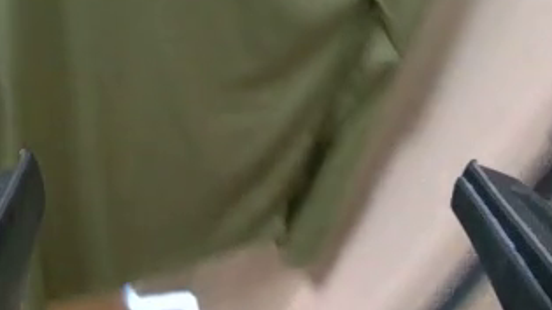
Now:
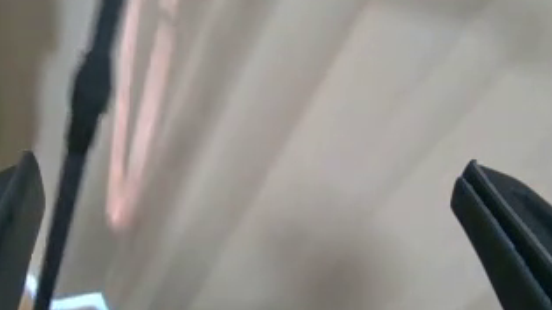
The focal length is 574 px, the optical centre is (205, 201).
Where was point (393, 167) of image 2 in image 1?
out of view
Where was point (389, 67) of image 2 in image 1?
out of view
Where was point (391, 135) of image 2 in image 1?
out of view
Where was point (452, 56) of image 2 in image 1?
out of view
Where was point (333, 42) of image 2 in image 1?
out of view
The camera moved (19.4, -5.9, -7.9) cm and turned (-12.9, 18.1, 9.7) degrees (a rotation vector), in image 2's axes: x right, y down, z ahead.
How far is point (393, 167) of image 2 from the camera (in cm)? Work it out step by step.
In image 1: out of view, so can't triangulate
Estimated depth ≈ 78.4 cm
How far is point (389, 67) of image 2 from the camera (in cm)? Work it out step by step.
In image 1: out of view, so can't triangulate
Estimated depth ≈ 65.1 cm
